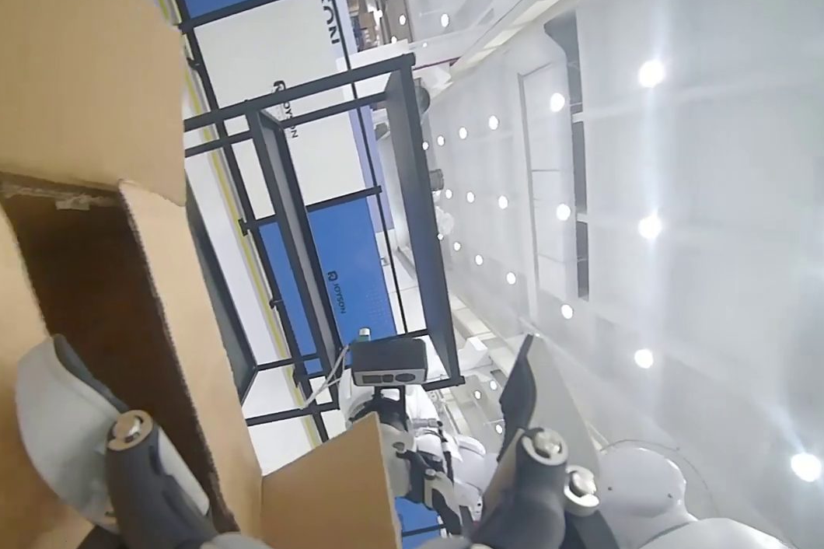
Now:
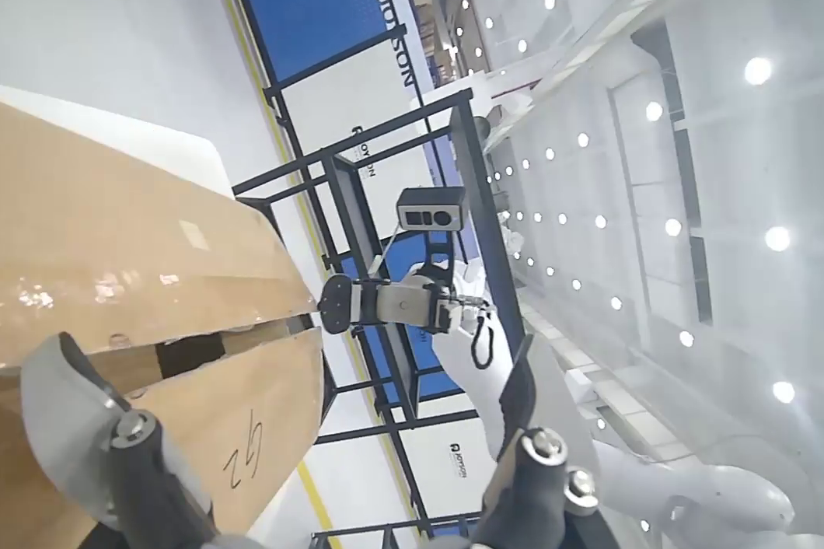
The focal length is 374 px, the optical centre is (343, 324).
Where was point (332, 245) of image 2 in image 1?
[249, 209]
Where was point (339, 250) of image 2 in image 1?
[258, 214]
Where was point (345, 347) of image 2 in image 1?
[265, 323]
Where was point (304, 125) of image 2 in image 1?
[217, 73]
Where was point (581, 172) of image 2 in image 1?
[490, 154]
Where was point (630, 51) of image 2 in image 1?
[541, 40]
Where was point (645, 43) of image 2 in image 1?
[556, 34]
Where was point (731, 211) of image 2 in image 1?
[613, 201]
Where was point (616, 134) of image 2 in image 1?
[523, 121]
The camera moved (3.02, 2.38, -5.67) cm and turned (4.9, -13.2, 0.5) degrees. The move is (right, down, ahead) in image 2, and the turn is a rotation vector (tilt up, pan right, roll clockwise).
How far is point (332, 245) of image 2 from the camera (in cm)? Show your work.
In image 1: (249, 209)
Lens distortion: small
Corrected for the turn = (249, 209) rotated by (-4.9, 13.2, -0.5) degrees = (337, 247)
Parallax in x = 337 - 332 = 5 px, too small to triangulate
Estimated depth ≈ 312.0 cm
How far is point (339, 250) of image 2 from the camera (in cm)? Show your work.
In image 1: (258, 214)
Lens distortion: small
Corrected for the turn = (258, 214) rotated by (-4.9, 13.2, -0.5) degrees = (346, 251)
Parallax in x = 346 - 339 = 7 px, too small to triangulate
Estimated depth ≈ 313.0 cm
